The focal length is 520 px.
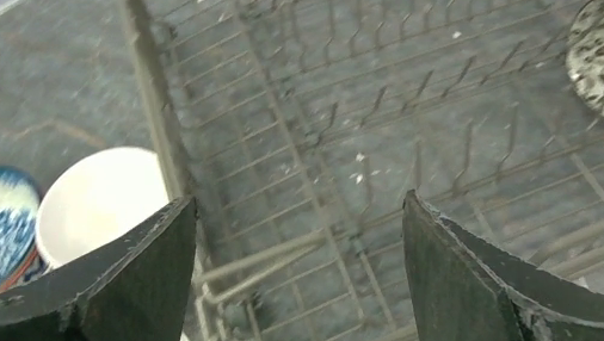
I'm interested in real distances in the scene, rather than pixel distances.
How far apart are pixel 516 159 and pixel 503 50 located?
144mm

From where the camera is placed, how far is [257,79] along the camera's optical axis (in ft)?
1.922

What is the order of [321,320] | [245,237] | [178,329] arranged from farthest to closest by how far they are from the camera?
[245,237] > [321,320] > [178,329]

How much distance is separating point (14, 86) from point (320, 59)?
1.203 ft

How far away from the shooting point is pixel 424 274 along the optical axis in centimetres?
12.2

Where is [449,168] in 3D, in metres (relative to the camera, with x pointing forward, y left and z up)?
(0.509, -0.146, 0.002)

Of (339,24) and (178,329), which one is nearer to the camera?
(178,329)

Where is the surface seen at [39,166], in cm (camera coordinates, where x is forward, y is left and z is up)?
(55.0, 28.0, 0.5)

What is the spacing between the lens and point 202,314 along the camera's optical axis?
0.298 m

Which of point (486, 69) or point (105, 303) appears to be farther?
point (486, 69)

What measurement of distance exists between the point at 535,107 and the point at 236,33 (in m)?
0.348

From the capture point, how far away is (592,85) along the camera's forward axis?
505 millimetres

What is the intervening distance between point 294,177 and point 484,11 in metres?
0.316

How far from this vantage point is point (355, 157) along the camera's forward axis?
1.718 feet

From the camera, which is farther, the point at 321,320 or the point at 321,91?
the point at 321,91

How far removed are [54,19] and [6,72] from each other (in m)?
0.094

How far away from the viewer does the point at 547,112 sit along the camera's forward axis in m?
0.532

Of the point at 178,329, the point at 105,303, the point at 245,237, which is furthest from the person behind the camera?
the point at 245,237

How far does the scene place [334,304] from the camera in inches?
17.78

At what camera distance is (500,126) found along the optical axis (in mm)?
528

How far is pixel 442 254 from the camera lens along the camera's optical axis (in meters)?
0.106

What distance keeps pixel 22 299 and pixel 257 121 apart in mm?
486

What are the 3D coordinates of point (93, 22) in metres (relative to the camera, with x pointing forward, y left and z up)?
(0.657, 0.268, 0.192)
